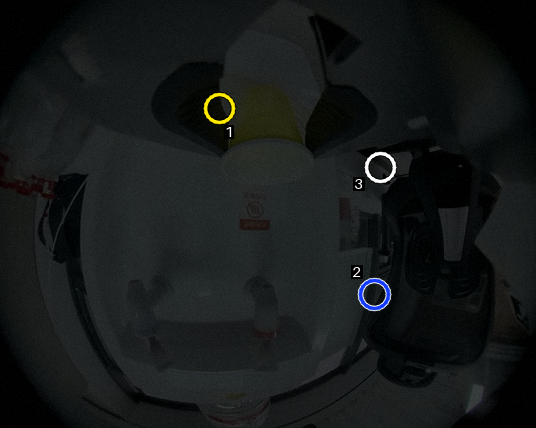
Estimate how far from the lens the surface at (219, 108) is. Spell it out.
six centimetres

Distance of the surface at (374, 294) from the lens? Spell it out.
ninety-seven centimetres

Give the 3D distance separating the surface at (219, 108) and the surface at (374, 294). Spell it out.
one hundred seventy-two centimetres

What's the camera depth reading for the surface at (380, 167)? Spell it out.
seventy centimetres

